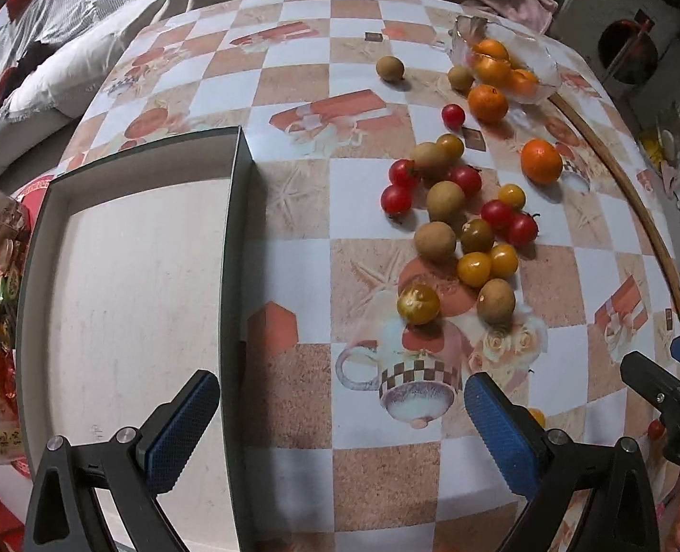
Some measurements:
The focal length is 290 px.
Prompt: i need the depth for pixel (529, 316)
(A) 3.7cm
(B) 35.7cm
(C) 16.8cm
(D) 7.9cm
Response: C

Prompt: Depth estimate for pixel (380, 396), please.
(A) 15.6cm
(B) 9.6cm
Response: A

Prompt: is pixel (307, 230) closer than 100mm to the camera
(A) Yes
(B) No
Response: B

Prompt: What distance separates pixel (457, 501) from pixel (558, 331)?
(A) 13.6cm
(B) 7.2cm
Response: A

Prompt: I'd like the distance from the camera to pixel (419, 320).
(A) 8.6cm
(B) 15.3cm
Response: B

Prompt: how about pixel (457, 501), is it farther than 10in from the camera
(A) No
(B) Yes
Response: A

